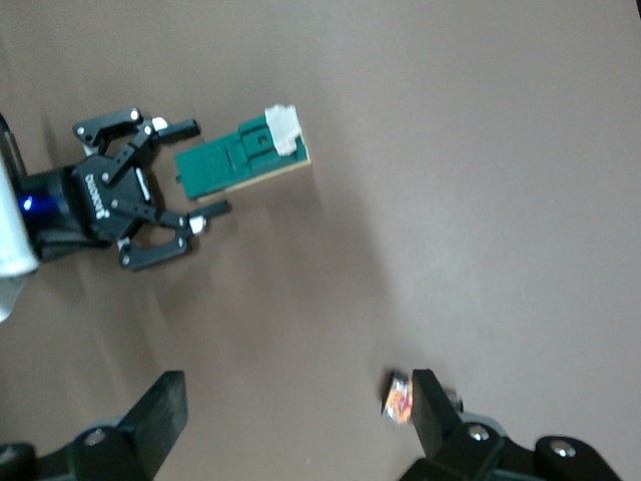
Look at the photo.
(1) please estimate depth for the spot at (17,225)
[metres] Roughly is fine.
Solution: 0.28 m
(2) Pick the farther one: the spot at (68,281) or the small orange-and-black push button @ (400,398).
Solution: the spot at (68,281)
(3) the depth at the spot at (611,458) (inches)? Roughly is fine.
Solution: 14 in
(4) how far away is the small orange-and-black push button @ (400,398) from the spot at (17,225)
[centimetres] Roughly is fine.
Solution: 34 cm
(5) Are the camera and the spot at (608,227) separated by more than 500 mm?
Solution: no
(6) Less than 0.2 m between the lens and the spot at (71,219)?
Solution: no
